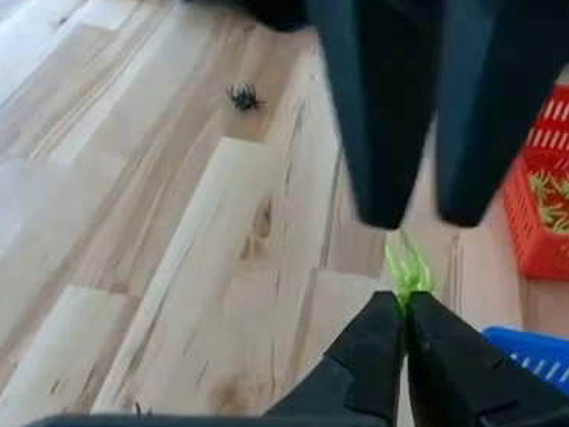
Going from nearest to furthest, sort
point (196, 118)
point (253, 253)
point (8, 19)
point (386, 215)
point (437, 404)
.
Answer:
point (437, 404), point (386, 215), point (253, 253), point (196, 118), point (8, 19)

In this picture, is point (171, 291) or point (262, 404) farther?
point (171, 291)

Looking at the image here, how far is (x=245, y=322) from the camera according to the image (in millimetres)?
287

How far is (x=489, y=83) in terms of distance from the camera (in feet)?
0.28

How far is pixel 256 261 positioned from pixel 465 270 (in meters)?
0.13

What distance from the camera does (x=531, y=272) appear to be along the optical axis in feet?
0.98

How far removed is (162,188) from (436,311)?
288 mm

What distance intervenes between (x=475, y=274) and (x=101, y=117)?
0.29 m

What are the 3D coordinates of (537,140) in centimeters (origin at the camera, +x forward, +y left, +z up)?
(37.8, -20.1, 5.9)

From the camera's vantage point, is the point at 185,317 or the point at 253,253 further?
the point at 253,253

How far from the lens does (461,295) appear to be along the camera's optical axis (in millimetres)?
297

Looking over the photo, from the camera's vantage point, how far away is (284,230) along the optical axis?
33.1 cm

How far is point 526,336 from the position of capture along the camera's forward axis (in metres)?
0.22

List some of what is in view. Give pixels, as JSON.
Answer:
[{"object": "yellow-green trinket", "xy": [405, 267]}]

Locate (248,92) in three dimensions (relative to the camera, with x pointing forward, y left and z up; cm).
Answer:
(42.4, 2.8, 9.9)

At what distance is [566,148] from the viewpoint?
1.237 feet

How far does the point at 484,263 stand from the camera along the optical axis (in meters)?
0.32

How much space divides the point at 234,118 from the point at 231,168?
5.6cm
